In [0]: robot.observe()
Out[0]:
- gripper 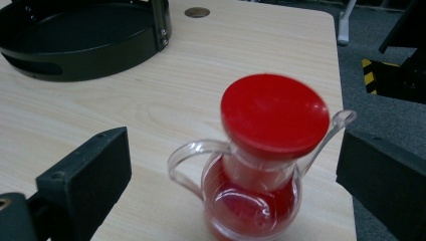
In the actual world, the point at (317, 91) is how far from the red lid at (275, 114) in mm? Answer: 216mm
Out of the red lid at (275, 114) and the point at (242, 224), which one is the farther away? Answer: the point at (242, 224)
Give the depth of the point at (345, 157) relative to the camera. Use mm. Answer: 86mm
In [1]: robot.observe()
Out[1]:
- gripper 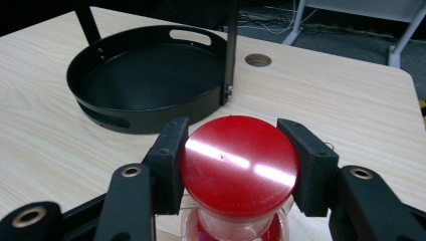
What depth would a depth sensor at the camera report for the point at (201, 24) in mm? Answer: 1809mm
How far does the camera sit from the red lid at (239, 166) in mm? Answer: 77mm
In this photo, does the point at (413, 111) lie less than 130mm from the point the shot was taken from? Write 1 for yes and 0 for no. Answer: 0
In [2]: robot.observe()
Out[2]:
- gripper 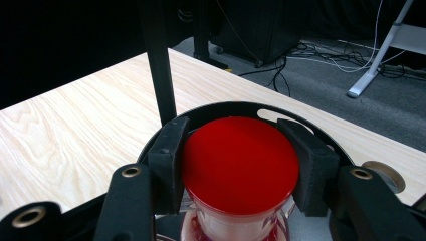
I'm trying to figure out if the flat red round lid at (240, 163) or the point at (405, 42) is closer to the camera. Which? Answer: the flat red round lid at (240, 163)
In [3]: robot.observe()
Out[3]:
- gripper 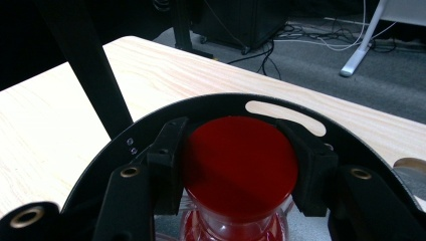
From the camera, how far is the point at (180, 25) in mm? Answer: 1469mm
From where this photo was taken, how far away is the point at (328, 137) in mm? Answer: 219mm
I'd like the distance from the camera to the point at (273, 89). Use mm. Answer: 317mm
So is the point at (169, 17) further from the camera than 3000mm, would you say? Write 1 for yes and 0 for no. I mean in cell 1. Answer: 0
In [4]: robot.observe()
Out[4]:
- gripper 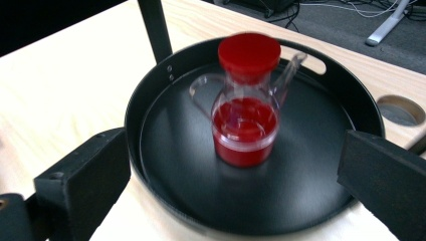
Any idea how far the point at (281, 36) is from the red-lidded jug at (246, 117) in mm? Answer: 252mm
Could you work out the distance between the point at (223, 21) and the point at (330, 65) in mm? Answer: 226mm
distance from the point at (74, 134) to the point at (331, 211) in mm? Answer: 289mm
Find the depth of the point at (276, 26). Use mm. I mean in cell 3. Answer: 1833mm
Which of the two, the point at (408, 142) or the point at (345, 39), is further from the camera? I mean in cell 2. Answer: the point at (345, 39)
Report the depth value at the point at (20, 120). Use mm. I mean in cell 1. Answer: 300mm
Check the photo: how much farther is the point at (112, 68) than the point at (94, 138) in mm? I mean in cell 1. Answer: 115mm
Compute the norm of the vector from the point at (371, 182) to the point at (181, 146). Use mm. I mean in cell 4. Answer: 190mm
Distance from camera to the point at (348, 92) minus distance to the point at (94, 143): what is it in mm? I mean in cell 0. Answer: 1114mm
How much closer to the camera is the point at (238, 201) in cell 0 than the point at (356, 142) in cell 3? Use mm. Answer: 77mm
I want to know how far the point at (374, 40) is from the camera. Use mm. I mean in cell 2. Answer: 1722mm
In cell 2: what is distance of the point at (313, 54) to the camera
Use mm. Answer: 1975mm
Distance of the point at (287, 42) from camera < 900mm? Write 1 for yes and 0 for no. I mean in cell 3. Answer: 0
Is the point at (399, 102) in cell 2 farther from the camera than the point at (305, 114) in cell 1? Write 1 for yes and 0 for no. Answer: 1
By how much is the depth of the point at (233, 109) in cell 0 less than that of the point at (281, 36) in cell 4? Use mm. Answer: 280mm
